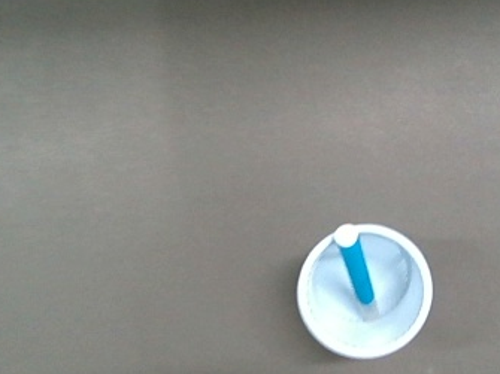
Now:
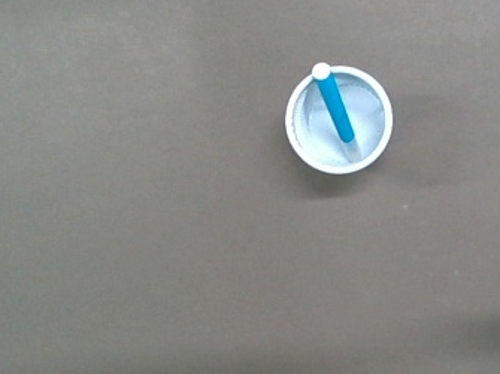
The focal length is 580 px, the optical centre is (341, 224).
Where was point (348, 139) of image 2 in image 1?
[368, 301]
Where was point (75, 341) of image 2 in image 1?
out of view
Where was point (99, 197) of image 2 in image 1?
[48, 365]
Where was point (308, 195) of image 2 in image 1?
[313, 359]
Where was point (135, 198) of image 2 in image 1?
[95, 367]
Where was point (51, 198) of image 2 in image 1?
out of view
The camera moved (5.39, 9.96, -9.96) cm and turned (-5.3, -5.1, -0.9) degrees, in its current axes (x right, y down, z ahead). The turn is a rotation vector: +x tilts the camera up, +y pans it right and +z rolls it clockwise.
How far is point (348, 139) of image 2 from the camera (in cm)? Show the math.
Match in image 1: (368, 301)
Lens distortion: small
With the camera's turn undone = (368, 301) rotated by (5.3, 5.1, 0.9) degrees = (419, 248)
Shift in y = 248 - 139 = 109 px
Pixels from centre = 248 - 224 = 24 px
Depth = (focal length · move down - pixels from centre · move ahead) / shift = (580 · 9.96 - 24 · (-9.96)) / 109 = (5776.8 - (-239.04)) / 109 = 6015.84 / 109 = 55.2 cm
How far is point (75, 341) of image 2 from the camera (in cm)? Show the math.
Match in image 1: out of view, so can't triangulate
Depth by eye ≈ 64.1 cm
